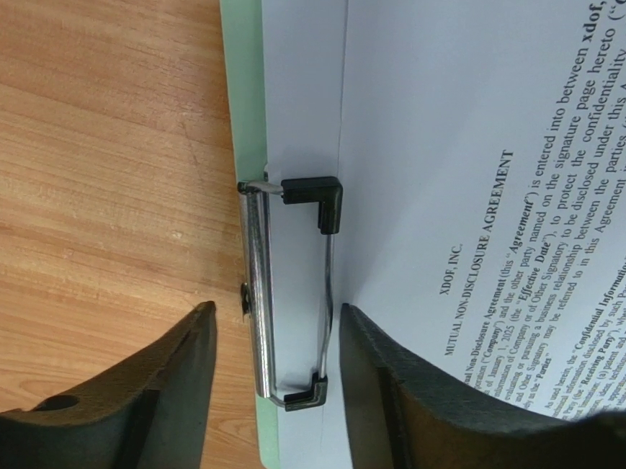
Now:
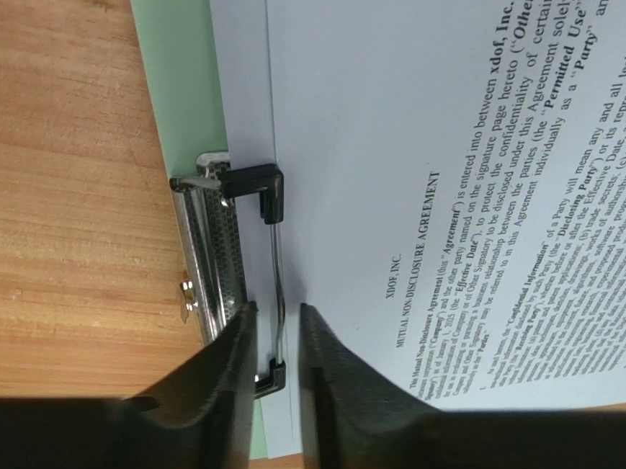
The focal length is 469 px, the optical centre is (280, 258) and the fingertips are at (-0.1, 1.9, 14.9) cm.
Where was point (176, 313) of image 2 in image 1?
[211, 295]
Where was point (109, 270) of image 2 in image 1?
[152, 241]
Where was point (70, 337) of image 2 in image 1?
[110, 305]
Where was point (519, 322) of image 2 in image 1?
[588, 350]
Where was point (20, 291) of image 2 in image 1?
[71, 251]
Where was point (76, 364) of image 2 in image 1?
[113, 333]
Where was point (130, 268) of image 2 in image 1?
[172, 242]
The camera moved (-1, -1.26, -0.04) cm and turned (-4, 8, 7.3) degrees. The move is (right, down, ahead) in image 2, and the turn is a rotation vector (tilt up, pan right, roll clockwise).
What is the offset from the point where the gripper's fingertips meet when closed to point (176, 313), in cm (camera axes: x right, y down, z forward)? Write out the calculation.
Same point in image 1: (211, 295)
Lens distortion: small
Without the rotation = (211, 295) rotated by (4, -8, -7.3) degrees = (146, 276)
Shift in y = 276 - 313 = -37 px
Pixels from centre = 276 - 258 = 18 px
Depth = (focal length * move down - pixels from centre * move ahead) / shift = (469 * (-1.26) - 18 * (-0.04)) / (-37) = (-590.94 - (-0.72)) / (-37) = -590.22 / (-37) = 16.0 cm
Right of the camera = (x - centre x) * depth / focal length = (176 - 280) * 16.0 / 469 = -3.5 cm
Down from the camera = (y - centre y) * depth / focal length = (313 - 258) * 16.0 / 469 = 1.9 cm
From the fingertips = (right, down, depth) - fingertips = (-3.5, 1.9, 16.0) - (-0.1, 1.9, 14.9) = (-3.4, 0.0, 1.1) cm
Between the fingers? maybe
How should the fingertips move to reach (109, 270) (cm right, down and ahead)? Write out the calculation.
Same point in image 1: (152, 241)
Lens distortion: small
Without the rotation = (152, 241) rotated by (4, -8, -7.3) degrees = (74, 228)
Shift in y = 228 - 270 = -42 px
Pixels from centre = 228 - 258 = -30 px
Depth = (focal length * move down - pixels from centre * move ahead) / shift = (469 * (-1.26) - (-30) * (-0.04)) / (-42) = (-590.94 - 1.2) / (-42) = -592.14 / (-42) = 14.1 cm
Right of the camera = (x - centre x) * depth / focal length = (109 - 280) * 14.1 / 469 = -5.1 cm
Down from the camera = (y - centre y) * depth / focal length = (270 - 258) * 14.1 / 469 = 0.4 cm
From the fingertips = (right, down, depth) - fingertips = (-5.1, 0.4, 14.1) - (-0.1, 1.9, 14.9) = (-5.0, -1.5, -0.8) cm
Between the fingers? no
